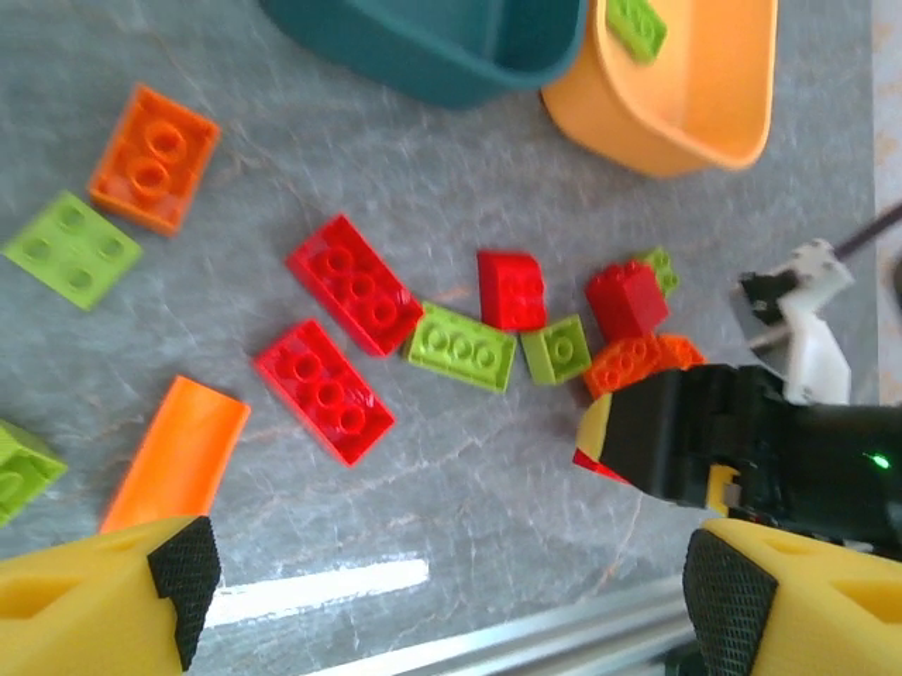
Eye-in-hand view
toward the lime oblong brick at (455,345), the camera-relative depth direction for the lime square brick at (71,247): farther
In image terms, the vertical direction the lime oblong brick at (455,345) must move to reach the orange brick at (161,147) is up.
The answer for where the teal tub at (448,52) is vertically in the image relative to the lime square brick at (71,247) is up.
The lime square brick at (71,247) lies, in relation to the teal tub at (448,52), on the left side of it in the image.
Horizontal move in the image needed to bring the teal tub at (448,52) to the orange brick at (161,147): left.
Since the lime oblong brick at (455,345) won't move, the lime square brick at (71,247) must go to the right in the image to meet it.
